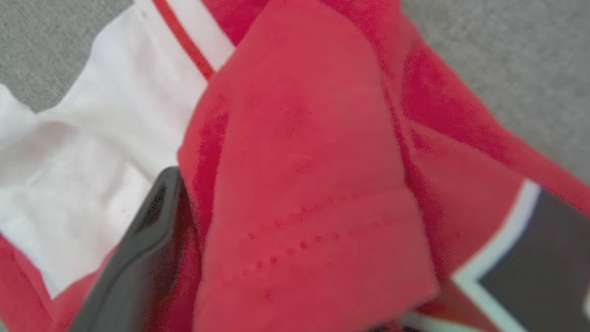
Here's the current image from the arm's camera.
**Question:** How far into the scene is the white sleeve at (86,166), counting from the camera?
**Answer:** 4.1 inches.

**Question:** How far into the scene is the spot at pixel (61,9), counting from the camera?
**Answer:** 5.3 inches.

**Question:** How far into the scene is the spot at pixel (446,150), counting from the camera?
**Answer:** 3.8 inches.

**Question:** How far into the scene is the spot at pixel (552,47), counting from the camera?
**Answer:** 4.7 inches.

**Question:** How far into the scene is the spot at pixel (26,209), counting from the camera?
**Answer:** 4.0 inches.

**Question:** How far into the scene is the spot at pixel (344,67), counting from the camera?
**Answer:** 3.3 inches.

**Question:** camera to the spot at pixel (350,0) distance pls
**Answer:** 4.1 inches.

